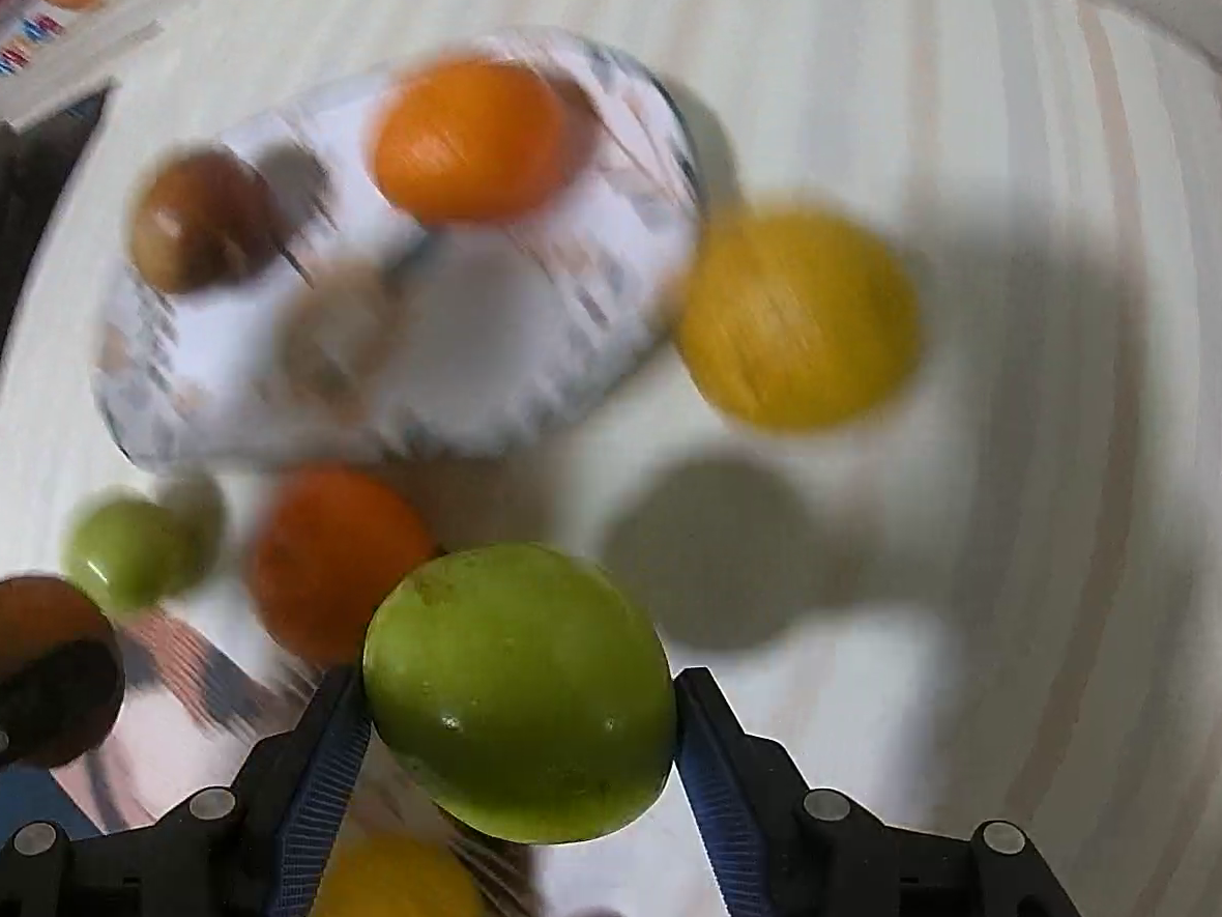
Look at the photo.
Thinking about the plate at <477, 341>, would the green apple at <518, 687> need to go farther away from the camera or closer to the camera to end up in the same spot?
farther

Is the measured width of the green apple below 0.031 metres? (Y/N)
N

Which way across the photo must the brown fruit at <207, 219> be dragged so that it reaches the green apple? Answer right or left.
right

